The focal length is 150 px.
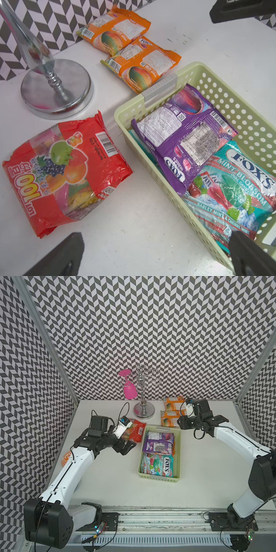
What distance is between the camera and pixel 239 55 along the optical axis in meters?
0.448

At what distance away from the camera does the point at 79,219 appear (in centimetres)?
24.6

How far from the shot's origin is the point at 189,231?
25.9 centimetres

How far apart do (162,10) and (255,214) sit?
0.598 metres

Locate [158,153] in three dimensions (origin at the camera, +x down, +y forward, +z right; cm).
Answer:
(2.4, 24.6, 3.4)

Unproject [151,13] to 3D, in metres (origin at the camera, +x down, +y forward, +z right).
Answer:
(-0.376, 0.519, 0.045)

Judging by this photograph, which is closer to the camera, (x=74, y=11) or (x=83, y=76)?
(x=83, y=76)

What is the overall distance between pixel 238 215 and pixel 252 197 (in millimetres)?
36

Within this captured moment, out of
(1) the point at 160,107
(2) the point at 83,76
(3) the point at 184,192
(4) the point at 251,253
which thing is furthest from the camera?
(2) the point at 83,76

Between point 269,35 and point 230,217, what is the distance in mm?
575

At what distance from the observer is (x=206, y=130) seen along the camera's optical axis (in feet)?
0.854

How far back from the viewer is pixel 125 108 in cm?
27.0

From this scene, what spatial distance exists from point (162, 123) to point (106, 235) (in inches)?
7.86

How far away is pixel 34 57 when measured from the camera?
0.922 ft

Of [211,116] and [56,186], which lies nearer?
[56,186]

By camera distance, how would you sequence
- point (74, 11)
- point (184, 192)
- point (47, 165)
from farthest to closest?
point (74, 11) → point (47, 165) → point (184, 192)

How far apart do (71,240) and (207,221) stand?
0.692 feet

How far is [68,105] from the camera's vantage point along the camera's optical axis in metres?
0.339

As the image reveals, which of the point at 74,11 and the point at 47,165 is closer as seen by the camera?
the point at 47,165

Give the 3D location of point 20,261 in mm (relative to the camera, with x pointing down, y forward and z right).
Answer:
(181, 242, -183)

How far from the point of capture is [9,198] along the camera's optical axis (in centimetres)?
28.2

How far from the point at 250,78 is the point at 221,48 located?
120 millimetres

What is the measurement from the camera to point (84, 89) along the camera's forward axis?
1.164 feet
